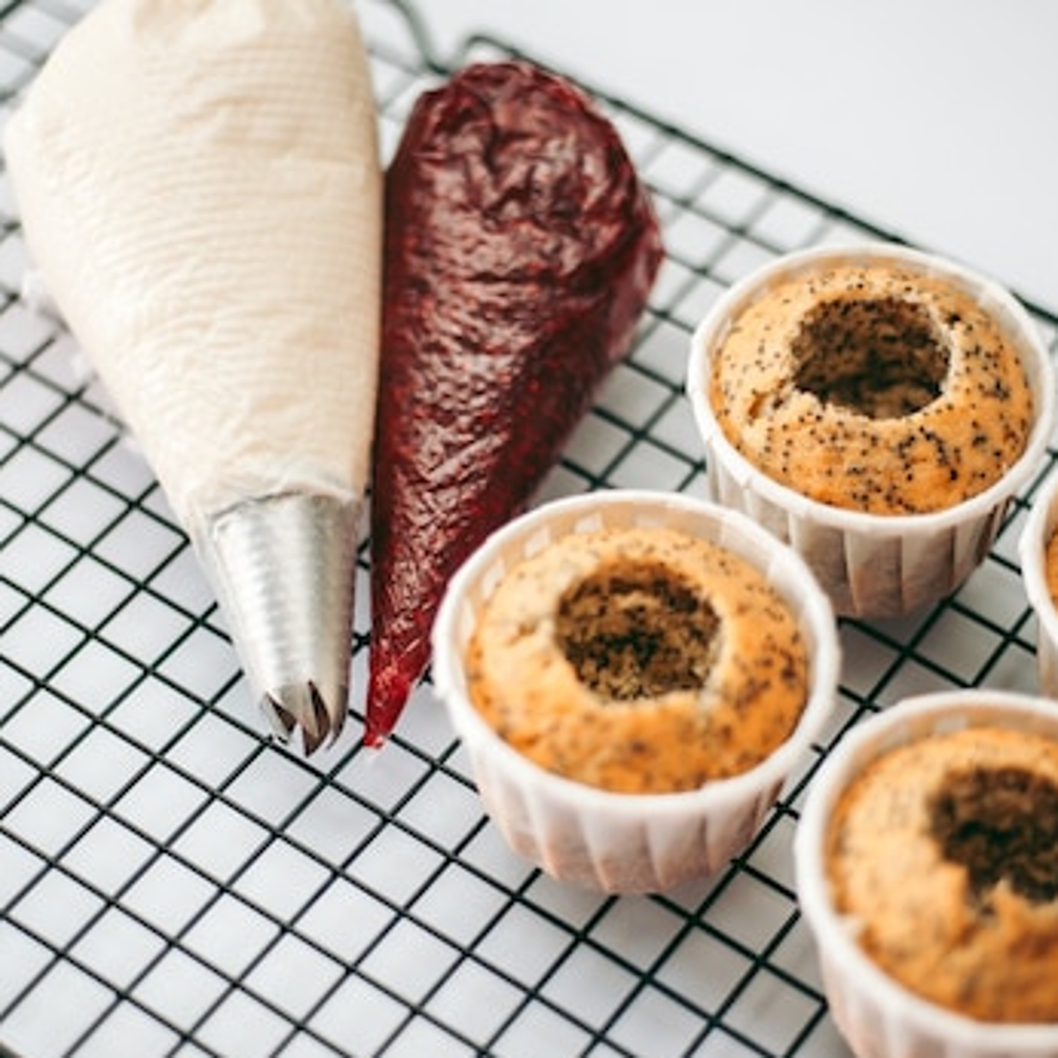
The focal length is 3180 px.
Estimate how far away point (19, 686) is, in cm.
62.2
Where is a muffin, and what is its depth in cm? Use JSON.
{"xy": [998, 894], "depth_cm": 52.0}
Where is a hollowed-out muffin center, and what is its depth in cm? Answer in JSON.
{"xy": [637, 631], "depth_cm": 56.4}
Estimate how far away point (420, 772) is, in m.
0.61
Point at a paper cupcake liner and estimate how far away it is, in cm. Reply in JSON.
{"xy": [940, 1032], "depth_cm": 52.1}
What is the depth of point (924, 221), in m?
0.71
